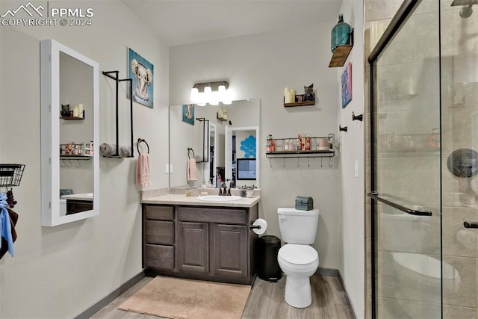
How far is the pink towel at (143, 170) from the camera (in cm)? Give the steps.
Edge pixels: (142, 153), (142, 187)
Actual size ≈ 36.3 cm
Size in pixels = 187 − 153 = 34 px
Focal length ≈ 240 px
Depth = focal length × actual size / size in pixels = 240 × 36.3 / 34 = 256.2 cm
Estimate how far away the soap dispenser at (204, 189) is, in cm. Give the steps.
Edge pixels: (204, 180), (204, 195)
Actual size ≈ 19.3 cm
Size in pixels = 195 − 180 = 15 px
Depth = focal length × actual size / size in pixels = 240 × 19.3 / 15 = 308.8 cm
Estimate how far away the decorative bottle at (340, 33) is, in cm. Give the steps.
Edge pixels: (341, 13), (331, 52)
Actual size ≈ 32.9 cm
Size in pixels = √((341 − 331)² + (52 − 13)²) = 40 px
Depth = focal length × actual size / size in pixels = 240 × 32.9 / 40 = 197.4 cm
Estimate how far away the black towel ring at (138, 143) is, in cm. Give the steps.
Edge pixels: (139, 137), (139, 154)
Actual size ≈ 18.6 cm
Size in pixels = 154 − 137 = 17 px
Depth = focal length × actual size / size in pixels = 240 × 18.6 / 17 = 262.6 cm
